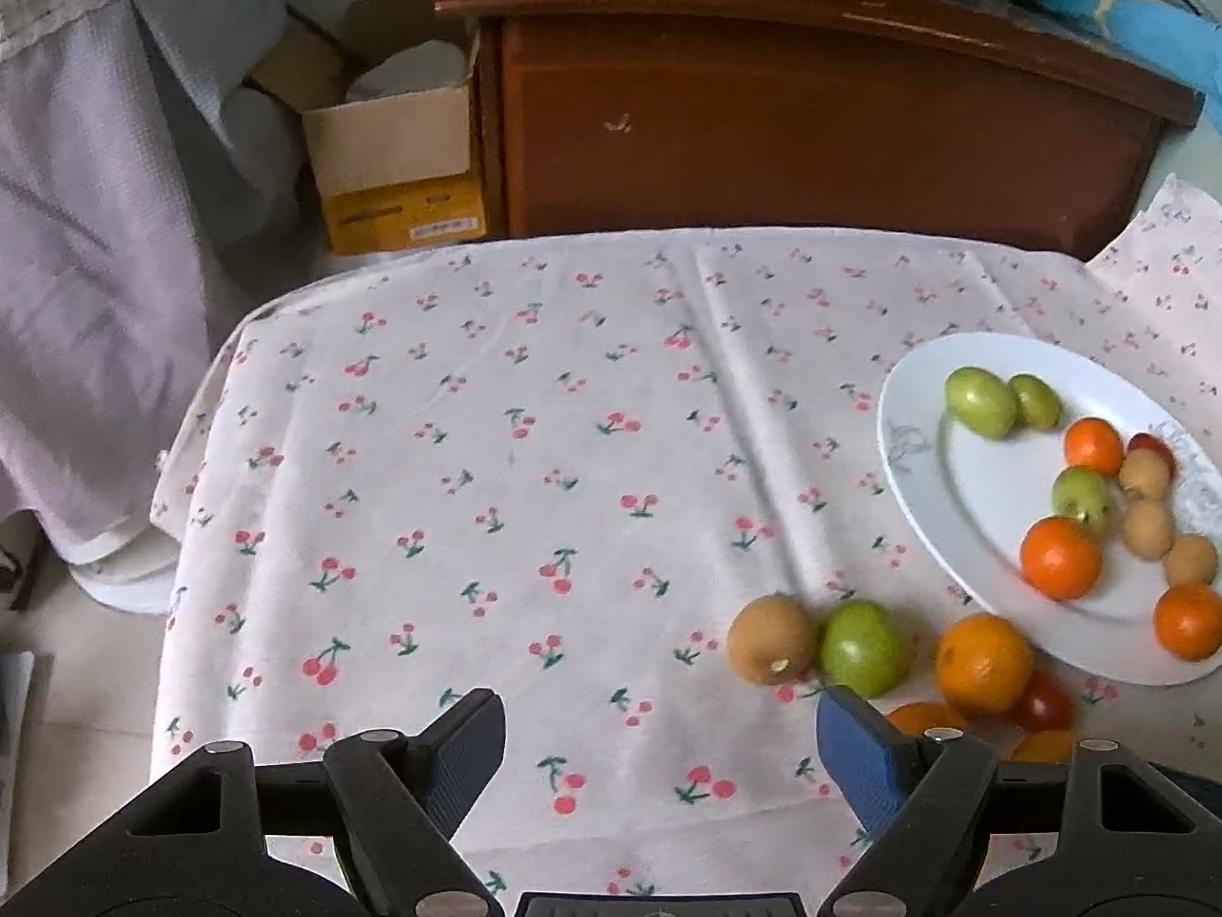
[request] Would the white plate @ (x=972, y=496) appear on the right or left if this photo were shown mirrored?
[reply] left
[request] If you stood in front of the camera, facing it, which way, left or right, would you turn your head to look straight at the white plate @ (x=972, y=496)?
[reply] left
